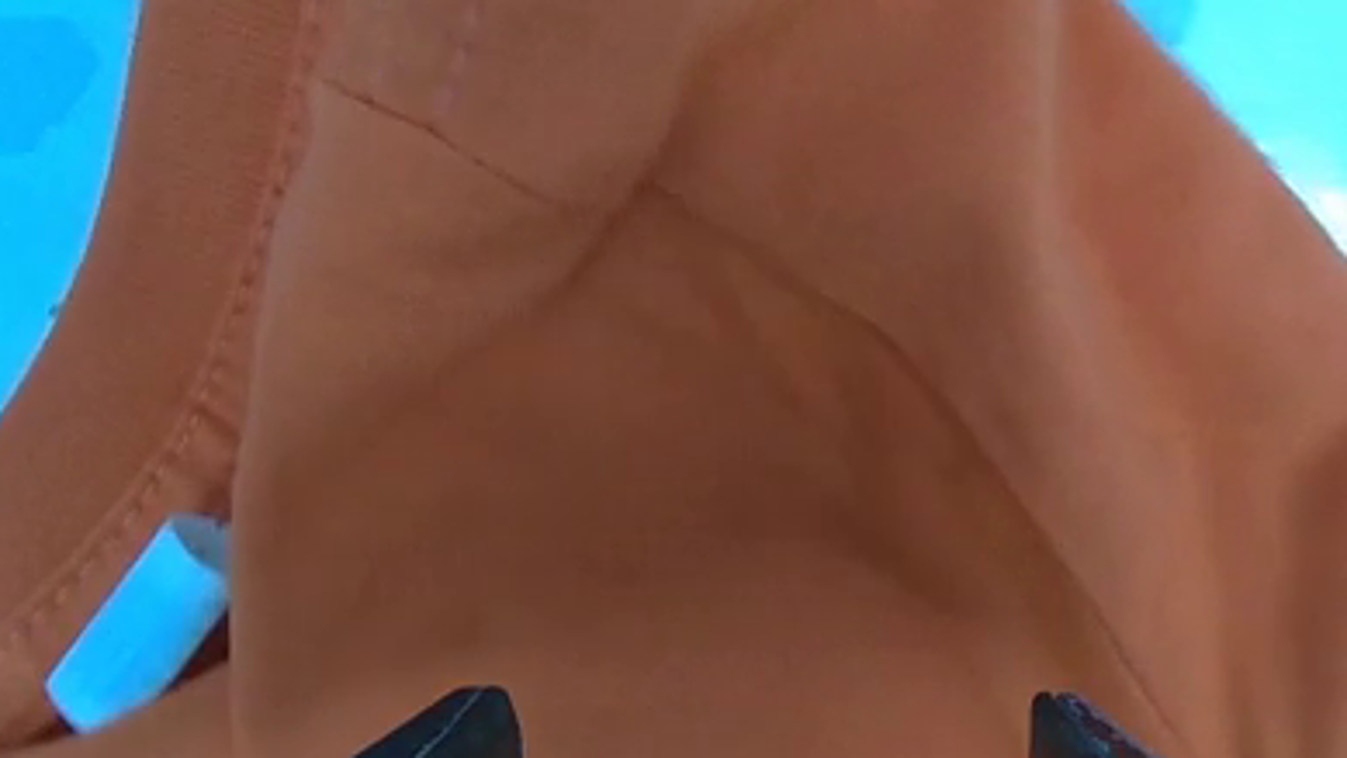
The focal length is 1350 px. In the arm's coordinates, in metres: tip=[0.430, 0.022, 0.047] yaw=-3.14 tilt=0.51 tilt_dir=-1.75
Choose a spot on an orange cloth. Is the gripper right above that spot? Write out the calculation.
Orange cloth: pixel (701, 309)
Where the gripper would land: (757, 634)
Offset right in the image ≈ -0.006 m
Offset up in the image ≈ 0.042 m
Image right, in the arm's axes = (cos(yaw), sin(yaw)) = (cos(-3.14), sin(-3.14)) = (-1.000, -0.002)
Image up, in the arm's axes = (-sin(yaw), cos(yaw)) = (0.002, -1.000)
Move = offset right × image right + offset up × image up = -0.006 × (-1.000, -0.002) + 0.042 × (0.002, -1.000) = (0.006, -0.042) m
Goal = tip + move = (0.430, 0.022) + (0.006, -0.042) = (0.436, -0.020) m
Length of the move = √(0.006² + (-0.042)²) = 0.042 m
Lined up (within 0.02 m)? 0.042 ≥ 0.02, so no
